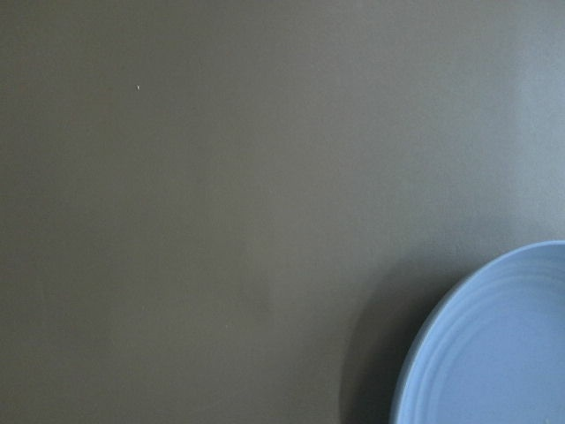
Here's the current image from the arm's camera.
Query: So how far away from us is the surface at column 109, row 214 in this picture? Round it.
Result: About 0.21 m
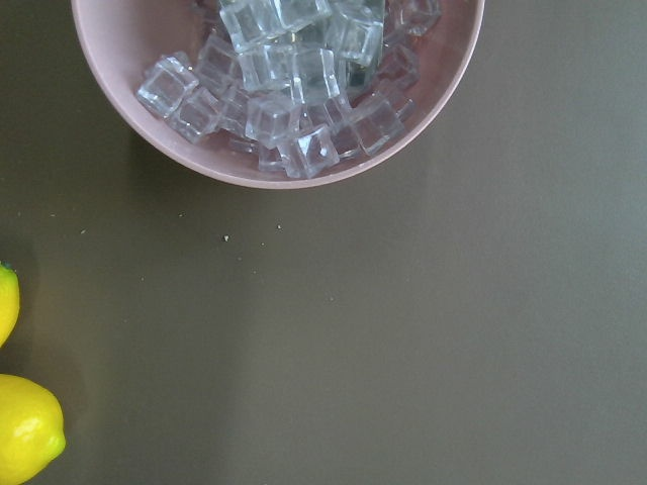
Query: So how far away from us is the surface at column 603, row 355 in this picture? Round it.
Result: About 0.33 m
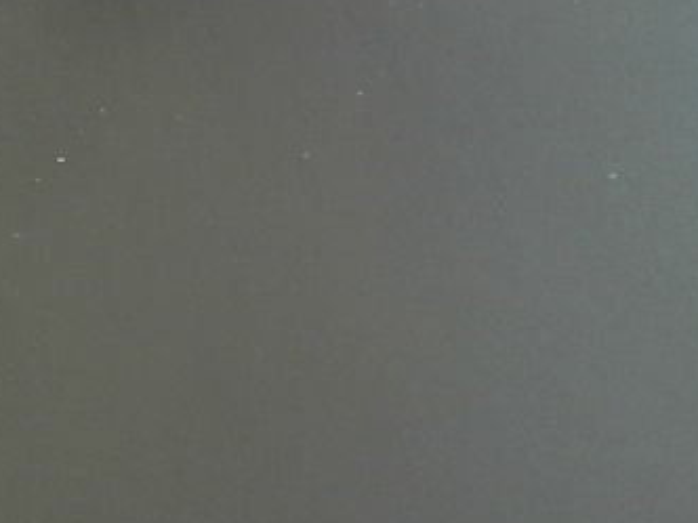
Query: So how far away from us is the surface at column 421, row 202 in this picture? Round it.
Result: About 0.30 m
